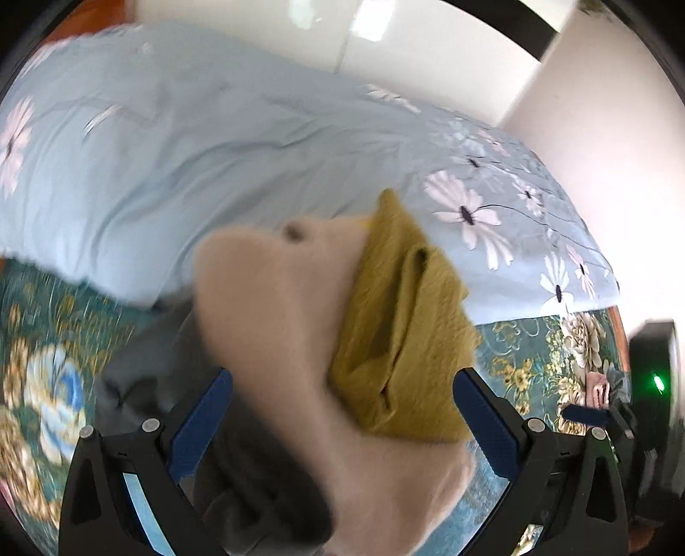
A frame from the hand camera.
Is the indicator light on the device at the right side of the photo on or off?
On
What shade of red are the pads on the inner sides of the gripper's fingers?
They are not red; they are dark blue.
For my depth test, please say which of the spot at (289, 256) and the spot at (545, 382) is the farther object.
The spot at (545, 382).
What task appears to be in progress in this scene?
Sorting or handling clothes on a bed
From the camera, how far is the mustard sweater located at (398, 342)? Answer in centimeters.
25 centimeters.
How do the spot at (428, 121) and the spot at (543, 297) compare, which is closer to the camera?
The spot at (543, 297).
